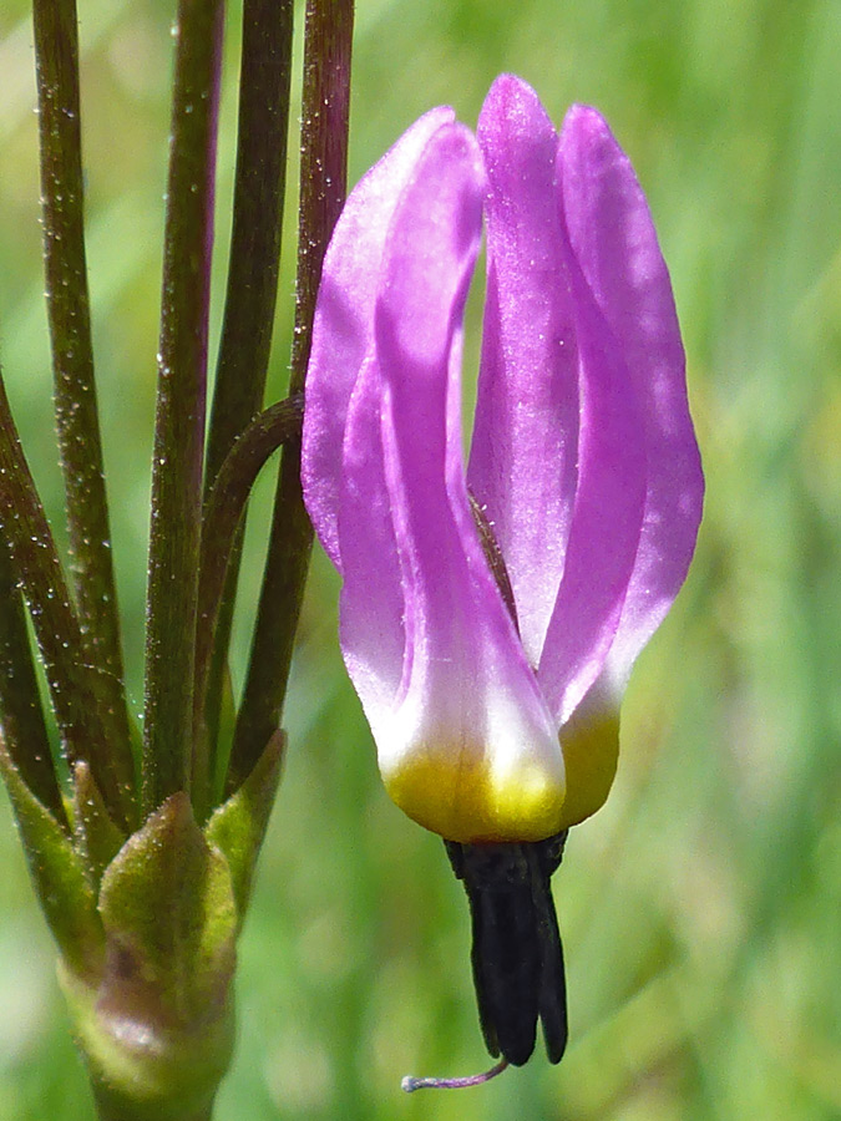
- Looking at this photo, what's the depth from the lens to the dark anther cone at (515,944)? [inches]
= 2.5
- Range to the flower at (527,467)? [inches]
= 2.5
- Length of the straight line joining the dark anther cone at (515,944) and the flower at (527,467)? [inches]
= 0.5
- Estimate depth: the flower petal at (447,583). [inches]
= 2.4
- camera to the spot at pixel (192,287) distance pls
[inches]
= 2.3
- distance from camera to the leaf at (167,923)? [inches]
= 2.6
